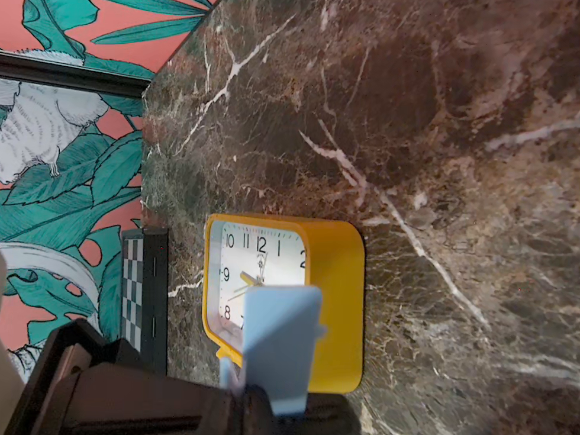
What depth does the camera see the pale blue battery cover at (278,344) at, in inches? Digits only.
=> 3.6
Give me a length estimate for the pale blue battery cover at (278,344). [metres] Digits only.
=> 0.032
